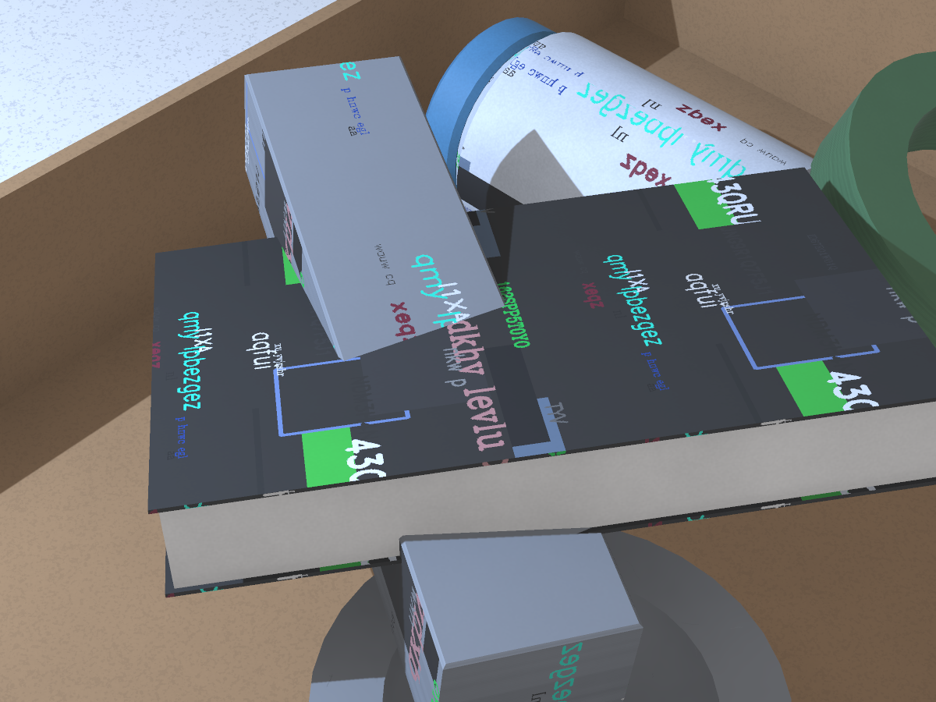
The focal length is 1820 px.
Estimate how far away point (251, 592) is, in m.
0.488
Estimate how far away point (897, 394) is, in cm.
39.6
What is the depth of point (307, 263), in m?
0.450
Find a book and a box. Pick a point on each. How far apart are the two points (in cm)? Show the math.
Book: pixel (540, 391), depth: about 40.9 cm
Box: pixel (395, 283), depth: about 44.6 cm
Offset in the image plane: about 4.3 cm
Depth offset = 44.6 - 40.9 = 3.7 cm
Straight-line distance = sqrt(offset in the image plane^2 + depth offset^2) = sqrt(4.3^2 + 3.7^2) = 5.7 cm
